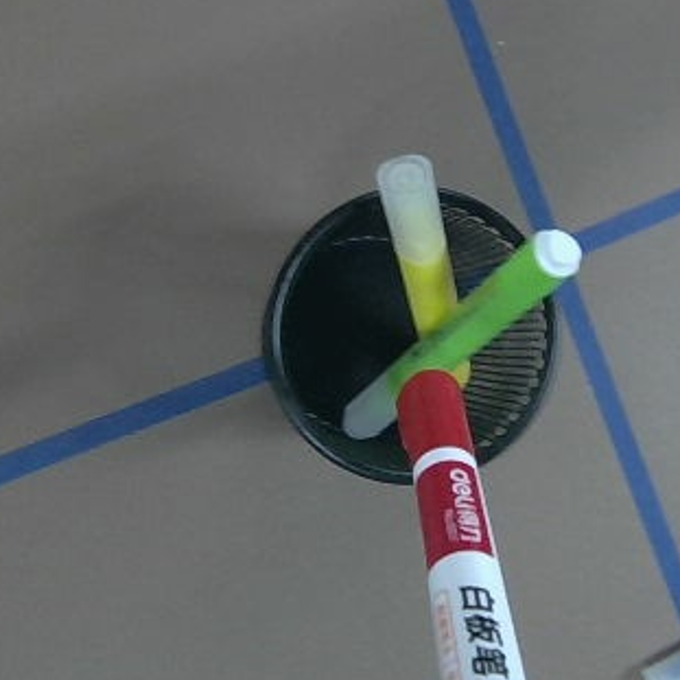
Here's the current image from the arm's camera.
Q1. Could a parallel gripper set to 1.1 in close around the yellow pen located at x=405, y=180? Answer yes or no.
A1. Yes.

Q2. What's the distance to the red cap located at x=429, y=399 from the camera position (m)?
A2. 0.280 m.

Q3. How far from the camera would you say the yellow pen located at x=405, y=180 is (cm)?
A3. 29.5 cm.

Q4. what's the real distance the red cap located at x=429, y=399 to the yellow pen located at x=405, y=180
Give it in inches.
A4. 2.6 in.

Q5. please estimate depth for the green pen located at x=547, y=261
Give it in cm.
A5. 28.0 cm.

